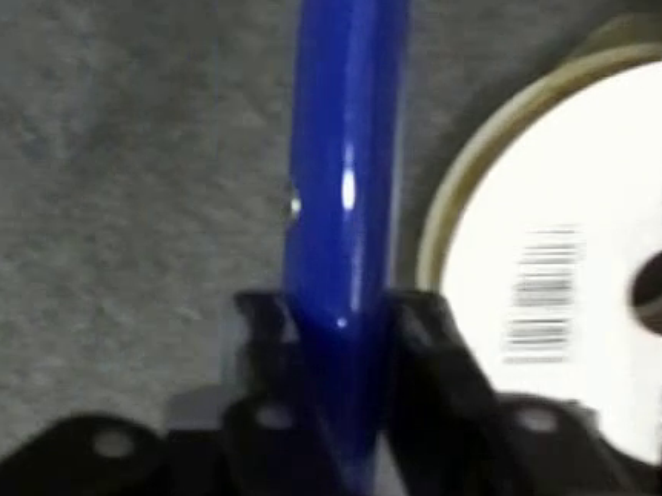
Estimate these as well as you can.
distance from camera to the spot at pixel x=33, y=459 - 4.4 inches
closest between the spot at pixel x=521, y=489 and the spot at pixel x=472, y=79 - The spot at pixel x=521, y=489
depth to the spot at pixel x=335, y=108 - 6.4 inches
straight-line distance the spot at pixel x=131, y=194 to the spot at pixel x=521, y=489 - 6.2 inches
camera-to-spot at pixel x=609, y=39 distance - 10.0 inches
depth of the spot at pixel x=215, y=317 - 10.5 inches
